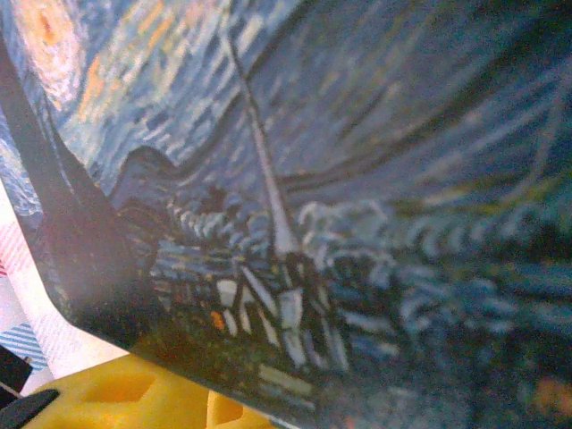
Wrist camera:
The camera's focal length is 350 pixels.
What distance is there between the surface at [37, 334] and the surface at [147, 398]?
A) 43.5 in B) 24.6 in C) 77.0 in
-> B
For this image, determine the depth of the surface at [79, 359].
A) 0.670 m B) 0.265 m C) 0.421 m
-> C
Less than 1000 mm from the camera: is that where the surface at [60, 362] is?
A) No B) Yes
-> B
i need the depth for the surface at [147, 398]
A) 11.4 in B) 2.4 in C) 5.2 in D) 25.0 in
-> B
